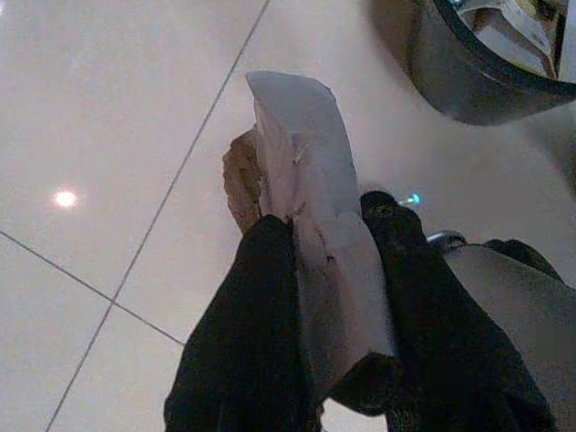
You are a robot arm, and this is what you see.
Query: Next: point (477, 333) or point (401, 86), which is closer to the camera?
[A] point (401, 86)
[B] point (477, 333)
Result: [B] point (477, 333)
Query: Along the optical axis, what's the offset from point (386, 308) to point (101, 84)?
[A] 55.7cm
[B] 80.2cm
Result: [A] 55.7cm
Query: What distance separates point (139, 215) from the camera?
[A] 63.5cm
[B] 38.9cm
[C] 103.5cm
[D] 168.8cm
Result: [A] 63.5cm
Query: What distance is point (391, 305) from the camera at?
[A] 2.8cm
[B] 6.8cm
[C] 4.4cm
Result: [B] 6.8cm
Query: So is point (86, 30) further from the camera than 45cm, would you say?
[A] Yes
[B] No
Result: [A] Yes
